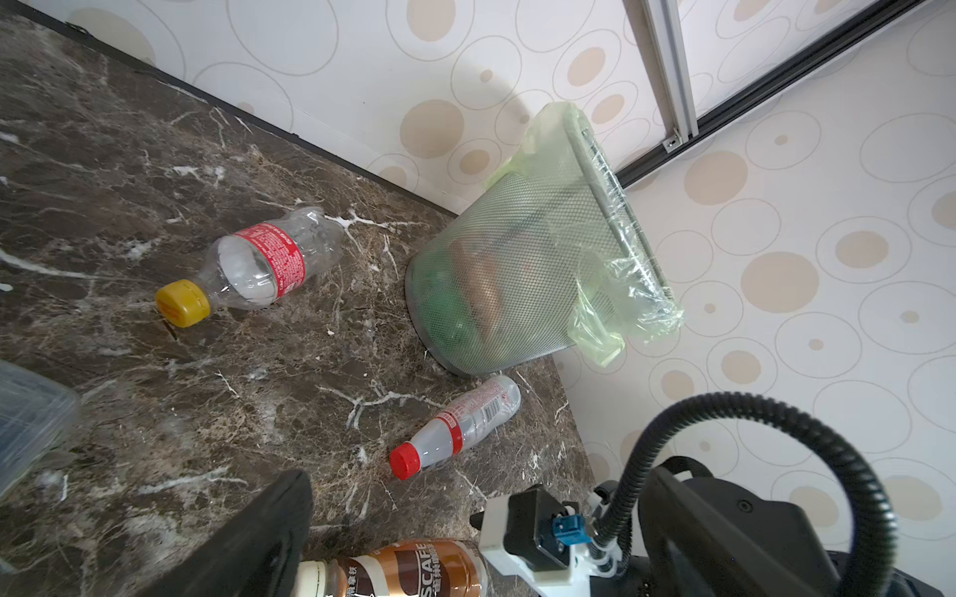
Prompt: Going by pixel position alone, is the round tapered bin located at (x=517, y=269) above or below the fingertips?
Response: above

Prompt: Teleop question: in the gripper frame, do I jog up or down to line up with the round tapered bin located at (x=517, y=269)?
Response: down

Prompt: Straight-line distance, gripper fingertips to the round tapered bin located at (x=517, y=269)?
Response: 28.3 centimetres

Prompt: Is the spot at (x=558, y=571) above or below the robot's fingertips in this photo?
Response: below

